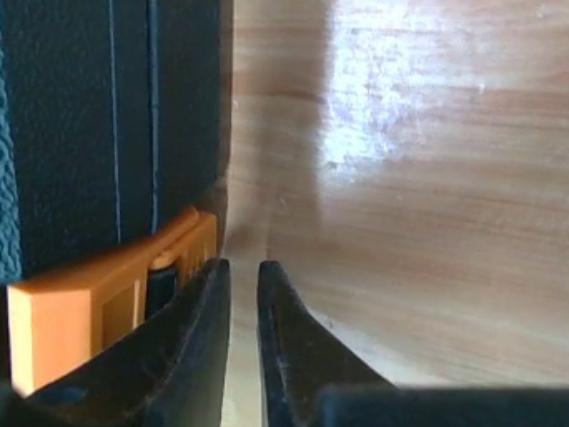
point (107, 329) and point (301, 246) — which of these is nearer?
point (107, 329)

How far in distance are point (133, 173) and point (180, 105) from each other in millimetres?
16

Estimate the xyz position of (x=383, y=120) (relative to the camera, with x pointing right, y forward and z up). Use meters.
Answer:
(0.019, 0.127, 0.018)

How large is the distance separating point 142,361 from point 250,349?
0.08 m

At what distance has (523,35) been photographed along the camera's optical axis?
11.0 cm

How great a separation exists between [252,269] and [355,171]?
0.123 ft

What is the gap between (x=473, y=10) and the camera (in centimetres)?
11.3

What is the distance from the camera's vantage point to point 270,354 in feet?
0.30

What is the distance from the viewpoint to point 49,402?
7.2cm

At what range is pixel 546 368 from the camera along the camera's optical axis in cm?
12.7

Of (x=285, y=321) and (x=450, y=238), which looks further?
(x=450, y=238)

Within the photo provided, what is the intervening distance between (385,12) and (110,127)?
0.181 ft

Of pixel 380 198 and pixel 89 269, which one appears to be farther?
pixel 380 198

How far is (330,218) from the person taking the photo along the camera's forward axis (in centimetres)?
14.0

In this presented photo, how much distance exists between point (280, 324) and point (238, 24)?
66 mm

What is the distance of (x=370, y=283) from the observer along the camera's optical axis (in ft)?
0.46

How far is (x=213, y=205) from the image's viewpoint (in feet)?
0.48

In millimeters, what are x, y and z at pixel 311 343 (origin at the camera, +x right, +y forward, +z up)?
(4, 96, -19)

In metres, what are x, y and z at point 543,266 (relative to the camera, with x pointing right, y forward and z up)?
(0.048, 0.121, -0.010)

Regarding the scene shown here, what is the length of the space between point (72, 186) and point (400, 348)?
0.258 ft

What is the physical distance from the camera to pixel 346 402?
1.34 inches
